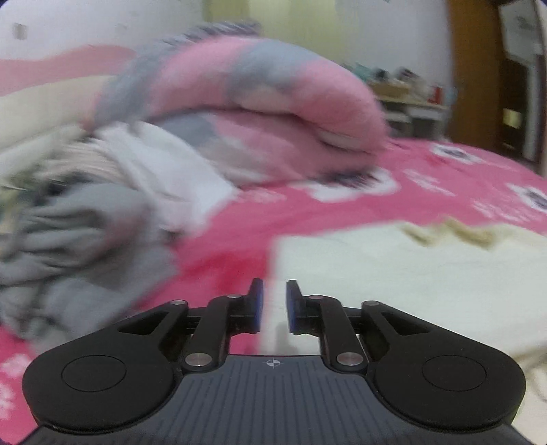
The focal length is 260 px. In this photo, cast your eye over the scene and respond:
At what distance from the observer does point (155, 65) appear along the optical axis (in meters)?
0.47

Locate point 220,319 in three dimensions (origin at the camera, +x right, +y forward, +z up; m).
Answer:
(-0.018, 0.080, -0.031)

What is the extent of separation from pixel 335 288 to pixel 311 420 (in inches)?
6.82

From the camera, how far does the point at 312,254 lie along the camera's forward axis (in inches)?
9.80

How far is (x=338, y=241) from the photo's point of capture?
269 millimetres

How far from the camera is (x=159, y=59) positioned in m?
0.48

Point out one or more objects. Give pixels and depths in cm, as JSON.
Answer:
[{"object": "pink flowered bedsheet", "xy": [342, 205], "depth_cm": 40.7}, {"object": "cream-white garment", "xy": [410, 274], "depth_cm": 21.4}]

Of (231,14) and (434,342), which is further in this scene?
(231,14)

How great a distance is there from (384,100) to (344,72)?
1.52m

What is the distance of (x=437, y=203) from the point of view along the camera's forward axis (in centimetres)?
39.2

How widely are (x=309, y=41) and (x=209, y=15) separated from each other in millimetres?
857

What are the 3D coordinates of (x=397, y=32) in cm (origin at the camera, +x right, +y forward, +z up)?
(104.9, 153.7, 165.0)

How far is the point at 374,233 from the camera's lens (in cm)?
29.0

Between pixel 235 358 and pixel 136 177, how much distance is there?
32.1 cm

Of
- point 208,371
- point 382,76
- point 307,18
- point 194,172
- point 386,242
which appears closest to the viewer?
point 208,371

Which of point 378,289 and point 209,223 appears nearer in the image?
point 378,289

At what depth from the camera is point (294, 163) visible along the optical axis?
496 mm

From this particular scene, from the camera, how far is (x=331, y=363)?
0.06 m
